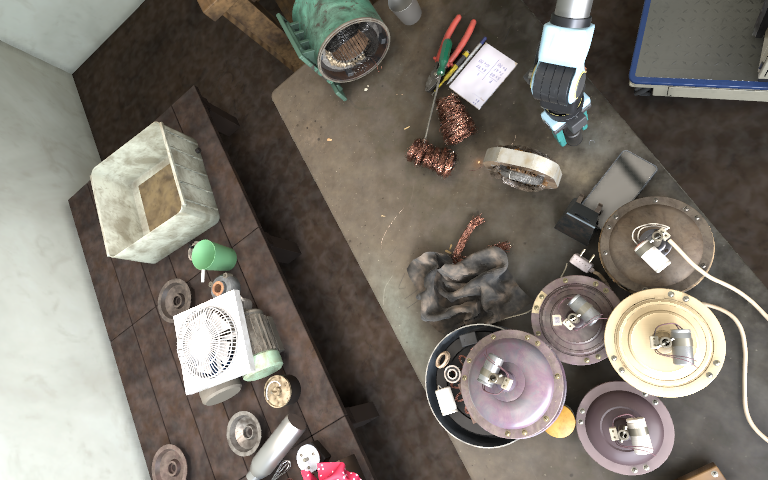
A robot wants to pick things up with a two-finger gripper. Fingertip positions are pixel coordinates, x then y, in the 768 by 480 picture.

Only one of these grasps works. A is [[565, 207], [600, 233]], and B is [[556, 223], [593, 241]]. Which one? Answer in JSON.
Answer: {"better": "A", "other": "misses"}

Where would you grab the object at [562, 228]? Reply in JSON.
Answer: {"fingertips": [[565, 208], [600, 231]]}

